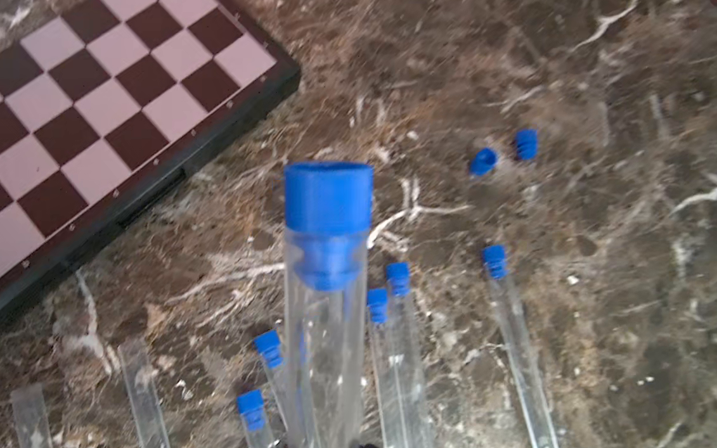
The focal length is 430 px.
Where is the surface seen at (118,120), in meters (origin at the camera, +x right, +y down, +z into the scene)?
(-0.164, -0.066, 0.273)

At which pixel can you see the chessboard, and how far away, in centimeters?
(57,132), 26.2 centimeters

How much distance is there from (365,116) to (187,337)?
0.678ft

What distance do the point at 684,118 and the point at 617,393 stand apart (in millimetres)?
246

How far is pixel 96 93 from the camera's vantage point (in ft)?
0.907

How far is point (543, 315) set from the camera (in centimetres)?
32.4

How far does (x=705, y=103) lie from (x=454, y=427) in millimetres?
363

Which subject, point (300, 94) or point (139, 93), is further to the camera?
point (300, 94)

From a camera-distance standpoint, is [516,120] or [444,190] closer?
[444,190]

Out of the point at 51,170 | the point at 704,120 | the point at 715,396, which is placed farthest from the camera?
the point at 704,120

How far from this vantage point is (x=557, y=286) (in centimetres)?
33.4

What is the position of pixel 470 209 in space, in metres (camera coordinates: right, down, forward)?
(0.083, -0.011, 0.340)

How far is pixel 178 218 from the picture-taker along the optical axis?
0.954 ft

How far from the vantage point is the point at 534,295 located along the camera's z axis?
0.328 metres

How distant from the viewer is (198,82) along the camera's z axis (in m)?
0.295

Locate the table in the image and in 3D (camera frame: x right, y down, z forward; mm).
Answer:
(670, 348), at (224, 84, 336)

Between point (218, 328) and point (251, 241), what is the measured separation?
0.060m

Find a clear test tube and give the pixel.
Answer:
[321,369]

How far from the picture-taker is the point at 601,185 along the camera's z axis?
371mm

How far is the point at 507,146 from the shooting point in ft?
1.200
